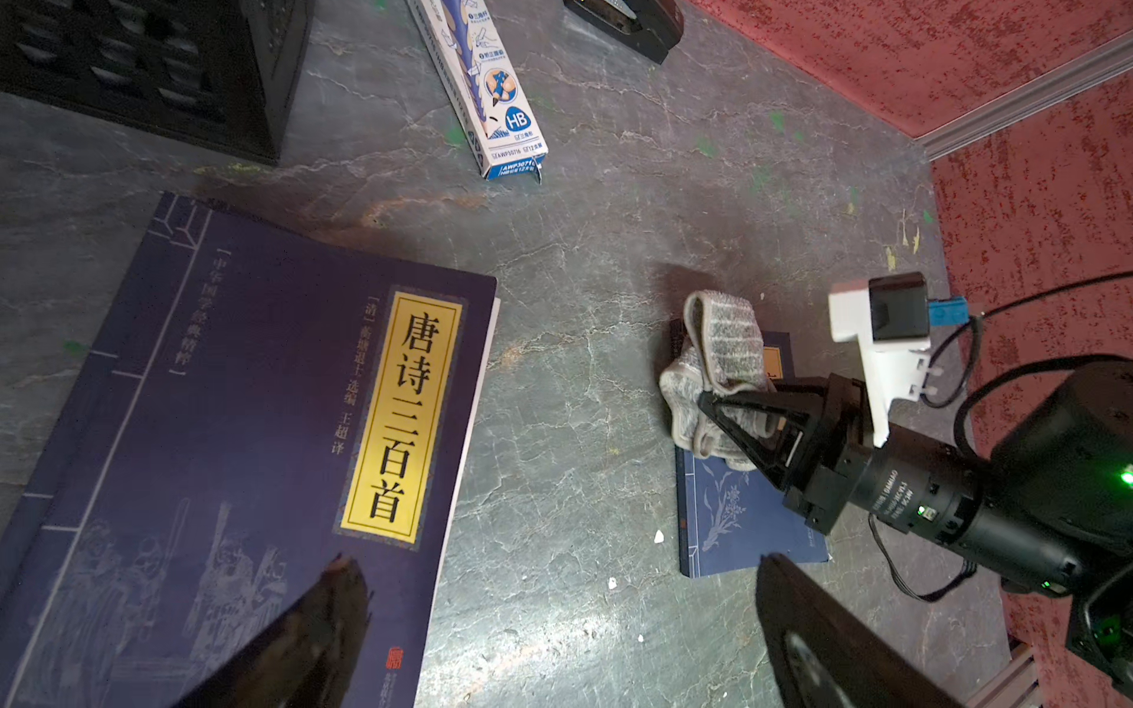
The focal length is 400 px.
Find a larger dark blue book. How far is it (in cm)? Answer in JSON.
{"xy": [257, 443], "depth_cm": 15.3}
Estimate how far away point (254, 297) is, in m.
0.160
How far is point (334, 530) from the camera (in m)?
0.157
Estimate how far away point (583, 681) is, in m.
0.255
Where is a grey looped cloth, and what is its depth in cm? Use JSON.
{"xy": [717, 364], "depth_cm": 29.3}
